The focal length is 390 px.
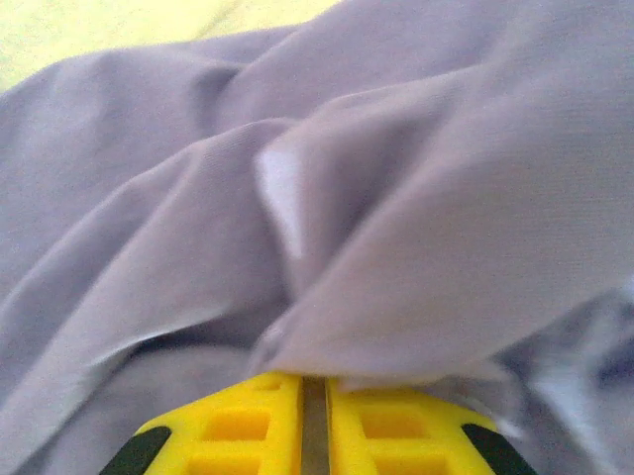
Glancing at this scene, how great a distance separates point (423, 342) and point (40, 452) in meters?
0.10

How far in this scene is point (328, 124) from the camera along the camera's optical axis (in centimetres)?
8.5

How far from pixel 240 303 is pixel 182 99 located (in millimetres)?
69

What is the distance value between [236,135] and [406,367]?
0.07 m

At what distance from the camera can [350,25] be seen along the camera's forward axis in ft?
0.37

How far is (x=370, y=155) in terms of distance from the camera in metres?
0.08

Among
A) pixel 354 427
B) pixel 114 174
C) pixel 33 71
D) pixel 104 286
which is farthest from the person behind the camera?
pixel 33 71

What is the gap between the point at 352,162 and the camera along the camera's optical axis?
3.23 inches

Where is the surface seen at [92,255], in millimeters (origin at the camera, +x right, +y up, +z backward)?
(-63, -5, -111)

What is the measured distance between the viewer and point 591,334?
0.08 meters

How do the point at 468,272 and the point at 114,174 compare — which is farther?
the point at 114,174

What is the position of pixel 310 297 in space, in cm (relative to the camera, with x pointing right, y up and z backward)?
(0.0, -1.1, -7.6)

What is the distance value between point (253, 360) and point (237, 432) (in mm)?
26

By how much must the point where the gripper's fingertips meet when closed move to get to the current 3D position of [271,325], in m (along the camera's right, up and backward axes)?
(-0.010, 0.014, -0.002)

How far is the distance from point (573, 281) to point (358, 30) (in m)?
0.09

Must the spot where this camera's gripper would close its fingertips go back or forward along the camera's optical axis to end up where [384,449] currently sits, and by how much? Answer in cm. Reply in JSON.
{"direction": "back", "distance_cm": 3.5}

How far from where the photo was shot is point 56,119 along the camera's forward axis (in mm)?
129

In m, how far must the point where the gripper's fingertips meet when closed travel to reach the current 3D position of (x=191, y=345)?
0.03

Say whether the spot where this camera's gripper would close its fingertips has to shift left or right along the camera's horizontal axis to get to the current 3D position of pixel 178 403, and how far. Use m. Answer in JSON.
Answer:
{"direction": "left", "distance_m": 0.034}

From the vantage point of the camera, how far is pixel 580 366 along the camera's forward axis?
0.08m

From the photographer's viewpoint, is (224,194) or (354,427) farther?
(224,194)

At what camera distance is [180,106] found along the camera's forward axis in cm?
12.2

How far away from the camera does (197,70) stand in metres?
0.12

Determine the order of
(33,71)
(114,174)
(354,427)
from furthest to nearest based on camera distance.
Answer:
(33,71), (114,174), (354,427)

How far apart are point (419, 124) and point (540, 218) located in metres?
0.03

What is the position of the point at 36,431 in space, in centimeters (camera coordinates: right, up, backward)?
(-7.0, -4.9, -9.8)

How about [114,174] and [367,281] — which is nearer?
[367,281]
